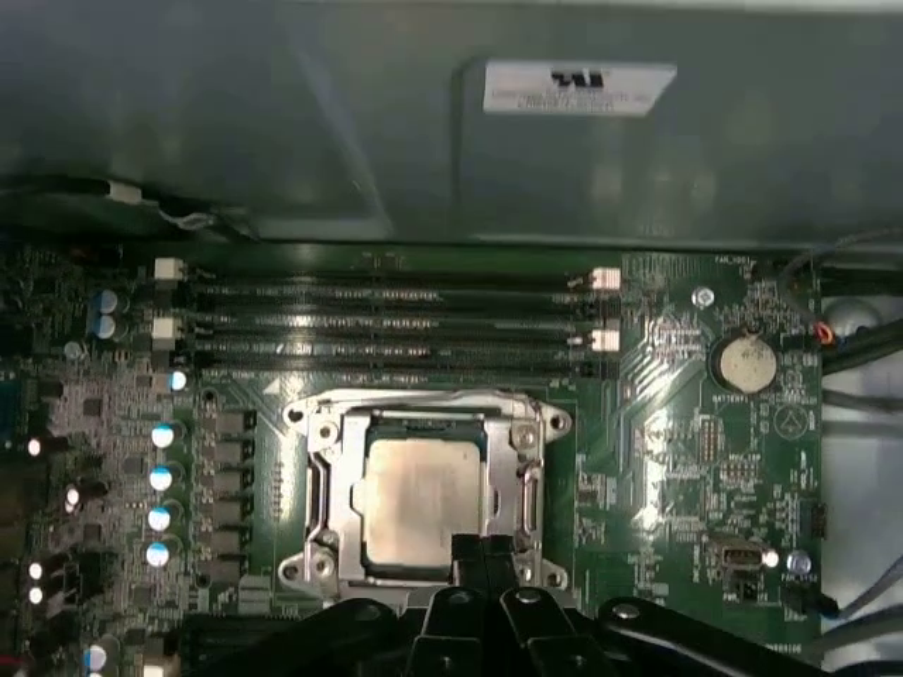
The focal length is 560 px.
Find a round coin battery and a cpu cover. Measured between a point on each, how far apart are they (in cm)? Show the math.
Round coin battery: pixel (747, 363), depth ≈ 19.5 cm
Cpu cover: pixel (423, 413), depth ≈ 19.7 cm
Gap in the image plane ≈ 11.5 cm
Depth gap = 19.7 - 19.5 = 0.2 cm
Straight-line distance = sqrt(gap in the image plane^2 + depth gap^2) = sqrt(11.5^2 + 0.2^2) = 11.5 cm
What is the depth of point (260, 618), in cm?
19.7
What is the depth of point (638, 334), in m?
0.20
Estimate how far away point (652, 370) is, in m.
0.20
